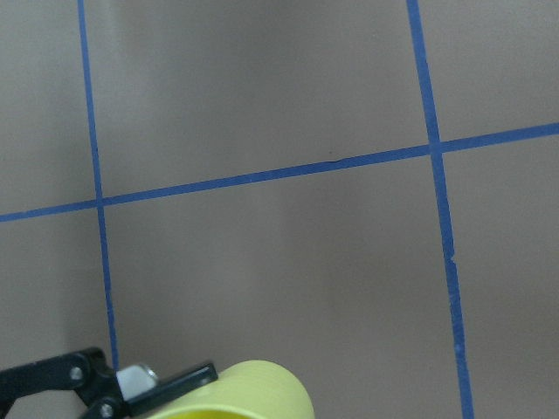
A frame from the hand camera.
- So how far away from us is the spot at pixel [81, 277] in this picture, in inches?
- 20.4 in
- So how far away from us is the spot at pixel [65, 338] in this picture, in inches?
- 20.8 in
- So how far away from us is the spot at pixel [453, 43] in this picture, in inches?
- 14.5 in
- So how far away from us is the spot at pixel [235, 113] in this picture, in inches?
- 17.5 in
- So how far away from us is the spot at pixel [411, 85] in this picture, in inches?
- 15.0 in
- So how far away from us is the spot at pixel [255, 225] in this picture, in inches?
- 17.2 in
